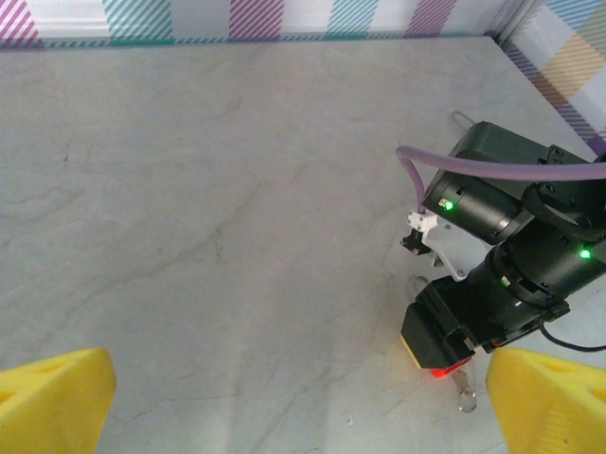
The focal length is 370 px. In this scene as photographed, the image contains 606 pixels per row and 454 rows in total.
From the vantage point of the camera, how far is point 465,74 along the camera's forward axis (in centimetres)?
67.5

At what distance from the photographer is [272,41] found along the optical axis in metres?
0.628

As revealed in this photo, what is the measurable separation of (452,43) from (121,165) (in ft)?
2.146

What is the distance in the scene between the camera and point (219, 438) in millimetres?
307

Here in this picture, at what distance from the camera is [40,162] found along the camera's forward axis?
15.91 inches

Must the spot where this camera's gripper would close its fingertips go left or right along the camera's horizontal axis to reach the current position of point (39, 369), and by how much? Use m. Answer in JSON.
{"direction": "left", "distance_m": 0.056}

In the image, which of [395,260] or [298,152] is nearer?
[395,260]

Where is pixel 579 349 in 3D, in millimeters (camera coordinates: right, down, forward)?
(285, 123, 371)

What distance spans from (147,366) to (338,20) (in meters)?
0.614

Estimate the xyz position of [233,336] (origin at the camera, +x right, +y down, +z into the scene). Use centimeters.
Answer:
(-6.1, 10.2, 35.2)

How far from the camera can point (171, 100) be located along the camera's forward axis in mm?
491

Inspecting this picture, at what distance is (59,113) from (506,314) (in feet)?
1.693

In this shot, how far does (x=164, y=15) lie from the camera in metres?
0.532

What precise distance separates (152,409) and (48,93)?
0.398 m

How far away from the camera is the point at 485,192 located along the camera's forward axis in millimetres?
239

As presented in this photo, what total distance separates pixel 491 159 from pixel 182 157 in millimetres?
342

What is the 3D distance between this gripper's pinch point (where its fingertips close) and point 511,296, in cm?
23.7

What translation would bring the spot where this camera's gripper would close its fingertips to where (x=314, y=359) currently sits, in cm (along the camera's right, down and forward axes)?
(1.6, 9.1, 26.4)

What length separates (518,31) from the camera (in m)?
0.784

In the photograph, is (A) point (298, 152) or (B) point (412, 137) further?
(B) point (412, 137)

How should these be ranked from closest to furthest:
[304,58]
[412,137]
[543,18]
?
[412,137], [304,58], [543,18]

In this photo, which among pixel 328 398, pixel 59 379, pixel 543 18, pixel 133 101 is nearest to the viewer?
pixel 59 379

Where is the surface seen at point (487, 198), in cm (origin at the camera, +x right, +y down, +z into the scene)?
(12.3, -2.0, 23.9)

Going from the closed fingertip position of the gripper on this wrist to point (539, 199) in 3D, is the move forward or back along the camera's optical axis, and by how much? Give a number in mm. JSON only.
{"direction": "forward", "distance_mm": 125}

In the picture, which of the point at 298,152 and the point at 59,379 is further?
the point at 298,152

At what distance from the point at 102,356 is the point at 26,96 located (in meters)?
0.493

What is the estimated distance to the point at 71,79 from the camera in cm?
47.4
